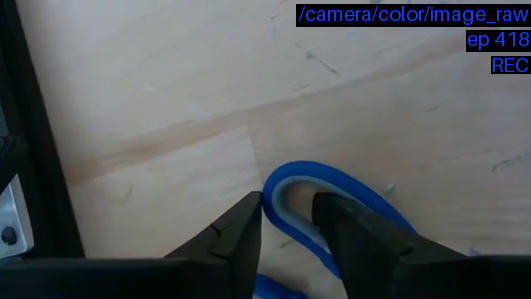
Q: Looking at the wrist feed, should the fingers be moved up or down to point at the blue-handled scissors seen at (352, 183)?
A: up
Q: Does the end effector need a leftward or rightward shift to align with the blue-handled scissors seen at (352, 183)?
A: right
